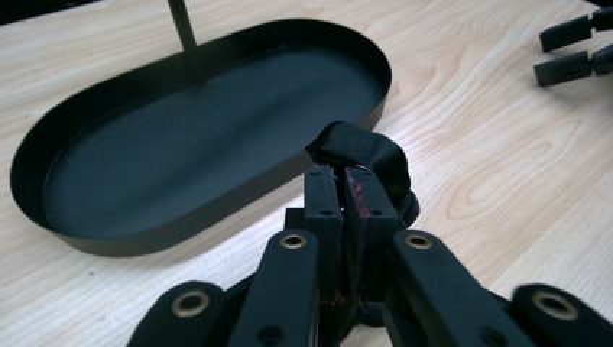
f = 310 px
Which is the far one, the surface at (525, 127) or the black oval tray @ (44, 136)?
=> The surface at (525, 127)
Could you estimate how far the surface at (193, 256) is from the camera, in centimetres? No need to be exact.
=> Around 20 centimetres
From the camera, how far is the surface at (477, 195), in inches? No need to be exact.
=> Around 9 inches
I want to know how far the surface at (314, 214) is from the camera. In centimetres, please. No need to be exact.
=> Around 8 centimetres
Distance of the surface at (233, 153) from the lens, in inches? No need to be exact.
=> Around 10 inches
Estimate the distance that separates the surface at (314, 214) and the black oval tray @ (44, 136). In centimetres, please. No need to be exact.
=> Around 25 centimetres
